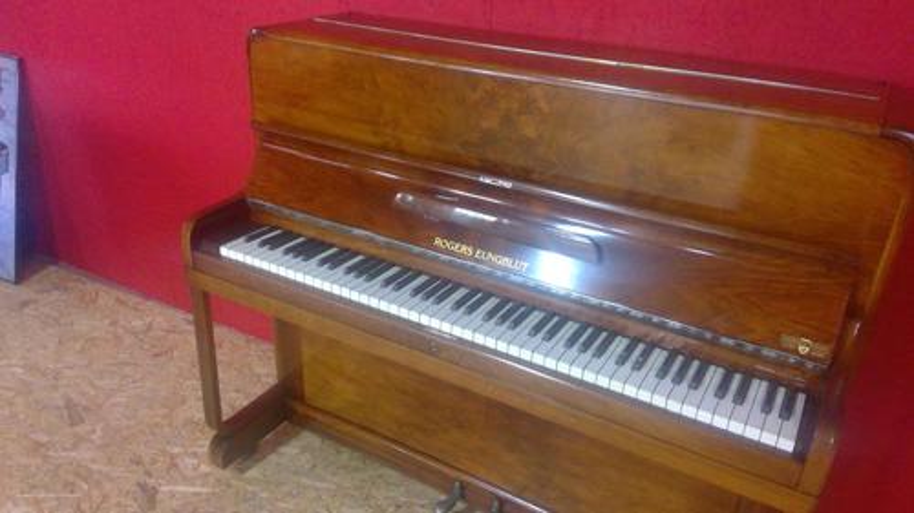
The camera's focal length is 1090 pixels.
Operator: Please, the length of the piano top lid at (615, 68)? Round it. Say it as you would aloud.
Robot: one hundred twenty-two centimetres
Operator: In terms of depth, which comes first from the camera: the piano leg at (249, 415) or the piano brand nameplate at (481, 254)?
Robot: the piano brand nameplate
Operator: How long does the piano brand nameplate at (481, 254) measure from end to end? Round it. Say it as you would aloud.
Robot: twenty centimetres
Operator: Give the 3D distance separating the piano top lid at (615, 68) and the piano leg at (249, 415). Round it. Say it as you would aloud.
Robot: one hundred thirty-six centimetres
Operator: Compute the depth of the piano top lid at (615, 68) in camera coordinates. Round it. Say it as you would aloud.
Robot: two hundred fifteen centimetres
